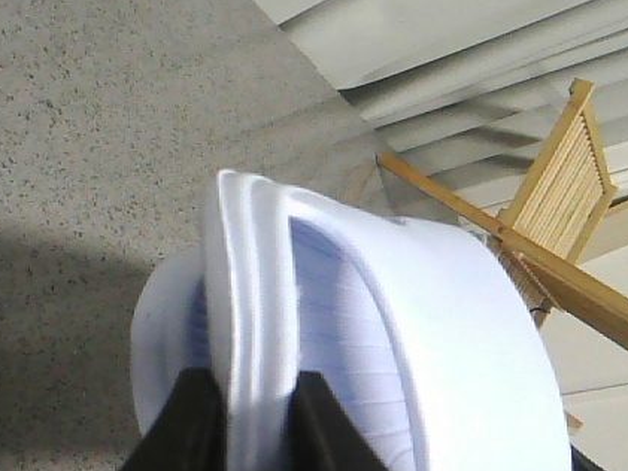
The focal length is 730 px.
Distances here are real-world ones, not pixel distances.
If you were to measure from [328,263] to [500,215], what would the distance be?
0.72m

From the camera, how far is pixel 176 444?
88mm

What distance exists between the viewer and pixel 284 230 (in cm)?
12.5

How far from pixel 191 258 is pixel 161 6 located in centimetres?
35.4

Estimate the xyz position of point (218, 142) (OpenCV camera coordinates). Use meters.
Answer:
(-0.071, -0.069, 0.538)

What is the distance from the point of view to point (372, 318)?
0.18m

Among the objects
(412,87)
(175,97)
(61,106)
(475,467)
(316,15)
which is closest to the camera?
(475,467)

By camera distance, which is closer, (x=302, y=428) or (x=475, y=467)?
(x=302, y=428)

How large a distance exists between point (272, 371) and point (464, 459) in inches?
2.92

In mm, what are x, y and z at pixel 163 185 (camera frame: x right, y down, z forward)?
(-94, -31, 451)

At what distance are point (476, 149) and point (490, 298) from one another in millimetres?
973

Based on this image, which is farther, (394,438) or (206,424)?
(394,438)

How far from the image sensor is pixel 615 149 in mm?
1184

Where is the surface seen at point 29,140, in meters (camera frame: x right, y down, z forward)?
(-0.139, -0.046, 0.348)

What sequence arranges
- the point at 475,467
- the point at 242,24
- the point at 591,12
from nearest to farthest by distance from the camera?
the point at 475,467 → the point at 242,24 → the point at 591,12

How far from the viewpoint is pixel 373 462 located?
0.289 ft

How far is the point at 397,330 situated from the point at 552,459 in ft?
0.18

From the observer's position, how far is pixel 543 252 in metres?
0.83

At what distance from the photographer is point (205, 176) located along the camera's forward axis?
0.50 meters

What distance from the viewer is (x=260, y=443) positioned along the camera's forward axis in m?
0.10

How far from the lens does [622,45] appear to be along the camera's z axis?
91.0cm

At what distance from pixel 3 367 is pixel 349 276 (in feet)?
0.62

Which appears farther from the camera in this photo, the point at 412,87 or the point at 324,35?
the point at 412,87
